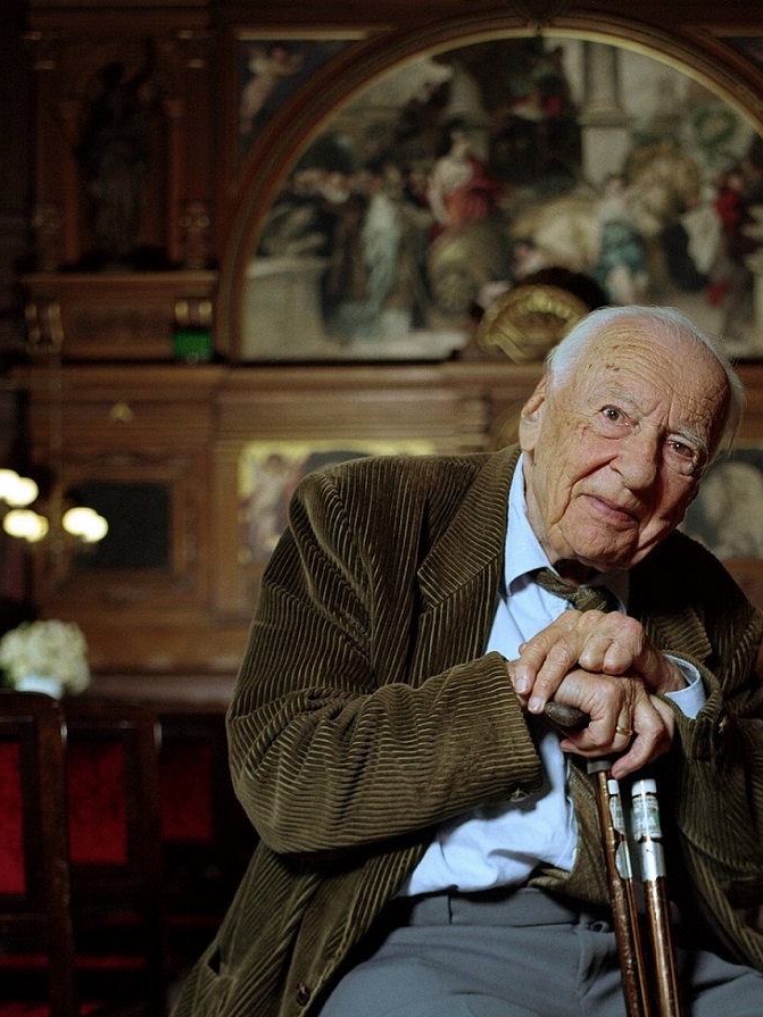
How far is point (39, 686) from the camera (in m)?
7.914
